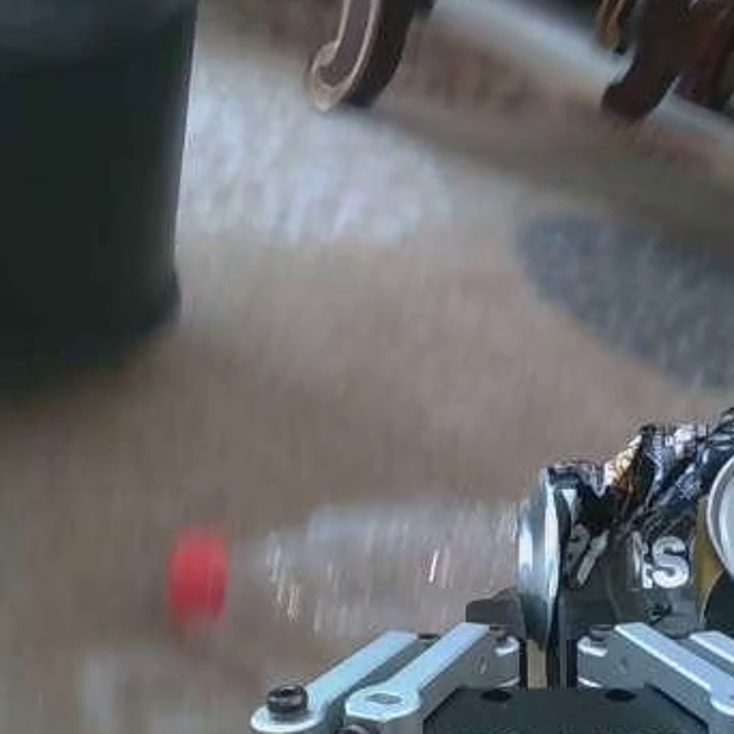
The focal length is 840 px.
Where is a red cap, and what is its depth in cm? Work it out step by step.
Pixel: (198, 567)
Edge pixels: (170, 576), (226, 576)
Span in the image = 226 − 170 = 56 px
Actual span ≈ 2.0 cm
Depth = focal length × actual span ÷ span in the image = 840 × 2.0 ÷ 56 = 30.0 cm
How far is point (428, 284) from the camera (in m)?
0.68
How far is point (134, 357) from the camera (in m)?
0.47
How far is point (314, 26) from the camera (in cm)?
131.4
